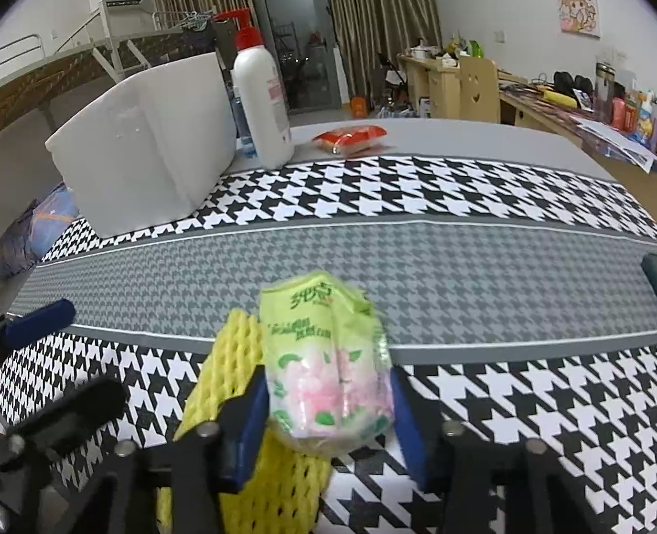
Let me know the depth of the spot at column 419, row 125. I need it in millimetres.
372 mm.
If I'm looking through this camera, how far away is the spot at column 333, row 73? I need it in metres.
3.098 m.
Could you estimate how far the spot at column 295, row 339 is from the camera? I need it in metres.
0.106 m.
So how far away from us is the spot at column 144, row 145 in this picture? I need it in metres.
0.209 m.
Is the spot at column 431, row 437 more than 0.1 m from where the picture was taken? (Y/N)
N.
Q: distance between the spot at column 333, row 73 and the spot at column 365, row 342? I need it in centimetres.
387.8 cm.
